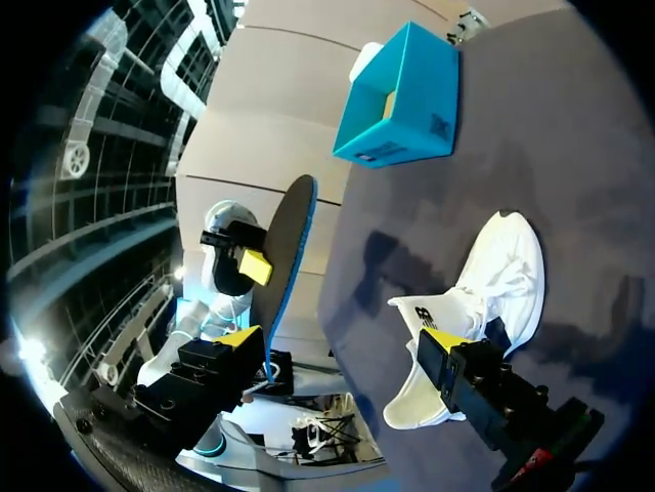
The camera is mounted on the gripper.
I'm trying to figure out if pixel (x=252, y=410) or pixel (x=509, y=232) is closer to the camera. Which?
Answer: pixel (x=509, y=232)
how far away is pixel (x=455, y=98) from the camera in this shot
(in cm)
Answer: about 30.4 centimetres
Is pixel (x=225, y=137) nearer to the camera than pixel (x=397, y=252), or the other way round?
Answer: pixel (x=397, y=252)
How much distance lies between pixel (x=397, y=252) and pixel (x=455, y=98), point to point? (in cm)
Answer: about 36.3 centimetres
pixel (x=292, y=269) further from lens than pixel (x=469, y=252)
Answer: no
how far is it pixel (x=252, y=410) to pixel (x=292, y=269)
(in cm)
Answer: about 306.3 centimetres
